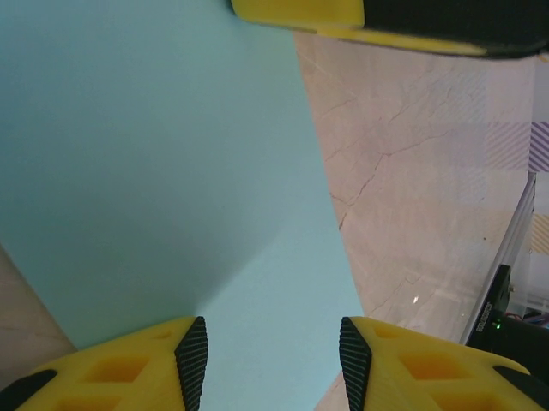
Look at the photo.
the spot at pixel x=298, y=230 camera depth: 0.123 m
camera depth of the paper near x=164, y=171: 0.083 m
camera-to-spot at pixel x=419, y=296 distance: 0.229 m
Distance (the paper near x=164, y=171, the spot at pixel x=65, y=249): 0.027 m
